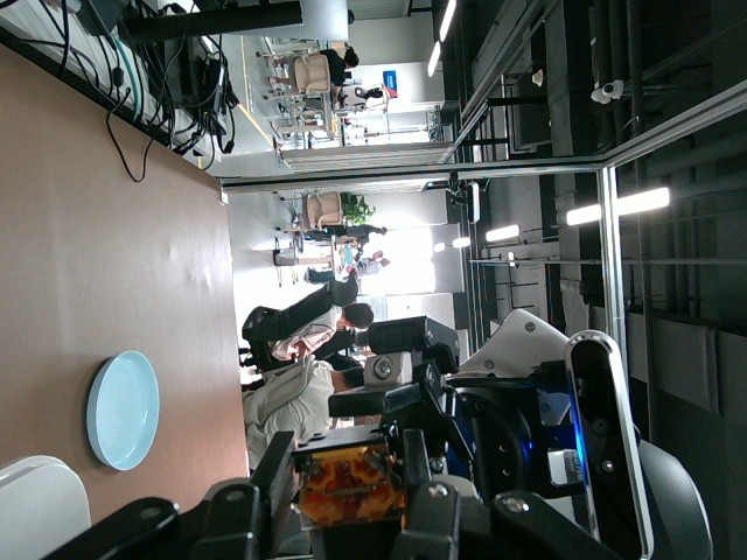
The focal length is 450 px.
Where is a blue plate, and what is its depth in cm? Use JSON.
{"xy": [123, 399], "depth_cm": 71.2}
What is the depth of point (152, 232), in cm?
89.2
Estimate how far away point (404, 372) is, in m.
0.247
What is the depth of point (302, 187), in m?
1.391
